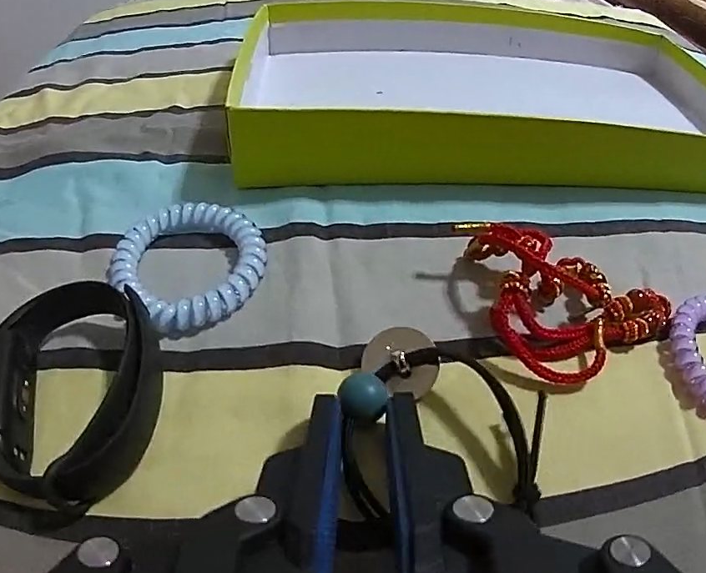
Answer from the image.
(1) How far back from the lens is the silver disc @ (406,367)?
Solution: ~14 cm
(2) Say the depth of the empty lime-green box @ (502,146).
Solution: ~18 cm
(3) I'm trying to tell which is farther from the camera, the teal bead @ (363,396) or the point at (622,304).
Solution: The point at (622,304)
